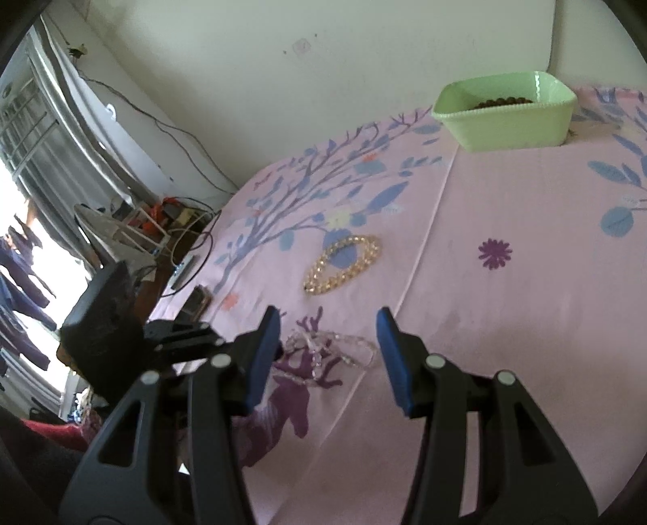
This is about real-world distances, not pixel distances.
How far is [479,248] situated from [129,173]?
1.282 metres

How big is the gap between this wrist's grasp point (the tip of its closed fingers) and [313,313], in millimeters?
86

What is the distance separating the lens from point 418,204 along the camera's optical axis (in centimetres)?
22.5

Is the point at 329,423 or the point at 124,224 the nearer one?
the point at 329,423

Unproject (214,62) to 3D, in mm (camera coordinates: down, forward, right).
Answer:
(-456, 409, -268)

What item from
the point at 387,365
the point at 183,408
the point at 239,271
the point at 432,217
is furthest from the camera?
the point at 239,271

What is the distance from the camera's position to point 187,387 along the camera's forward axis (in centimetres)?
6.4

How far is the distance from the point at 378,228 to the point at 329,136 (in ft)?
1.196

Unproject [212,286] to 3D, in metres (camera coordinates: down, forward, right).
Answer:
(0.052, 0.376, -0.190)

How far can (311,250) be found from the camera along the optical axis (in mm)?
277

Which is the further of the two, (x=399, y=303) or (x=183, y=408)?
(x=399, y=303)

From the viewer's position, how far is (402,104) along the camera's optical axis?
1.216ft

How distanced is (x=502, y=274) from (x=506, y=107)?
6.30 inches

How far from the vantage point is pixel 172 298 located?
471 millimetres

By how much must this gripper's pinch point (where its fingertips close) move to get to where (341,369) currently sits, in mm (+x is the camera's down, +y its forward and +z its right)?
(44, 33, 8)

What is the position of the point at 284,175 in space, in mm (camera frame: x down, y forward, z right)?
(-179, 536, -97)

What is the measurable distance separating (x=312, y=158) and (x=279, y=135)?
0.133 metres

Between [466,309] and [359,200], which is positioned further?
[359,200]

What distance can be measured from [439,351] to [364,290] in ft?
0.269

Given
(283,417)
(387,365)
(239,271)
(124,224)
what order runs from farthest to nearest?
(124,224)
(239,271)
(283,417)
(387,365)

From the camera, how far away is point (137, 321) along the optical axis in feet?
0.533

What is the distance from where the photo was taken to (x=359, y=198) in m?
0.292

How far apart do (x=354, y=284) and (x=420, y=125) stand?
0.298 m

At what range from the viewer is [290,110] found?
1.583 feet

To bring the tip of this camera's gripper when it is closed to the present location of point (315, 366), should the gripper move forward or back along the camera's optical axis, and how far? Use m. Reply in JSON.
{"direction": "forward", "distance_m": 0.046}

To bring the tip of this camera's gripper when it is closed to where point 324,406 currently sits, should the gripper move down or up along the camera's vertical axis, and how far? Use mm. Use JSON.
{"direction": "down", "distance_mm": 68}

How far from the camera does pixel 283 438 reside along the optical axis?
0.479ft
